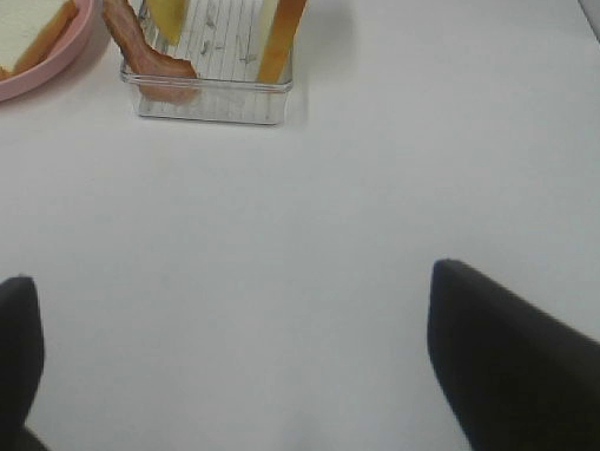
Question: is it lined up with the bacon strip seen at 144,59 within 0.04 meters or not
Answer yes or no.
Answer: no

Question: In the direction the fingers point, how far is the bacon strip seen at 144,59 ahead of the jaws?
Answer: 35.5 centimeters

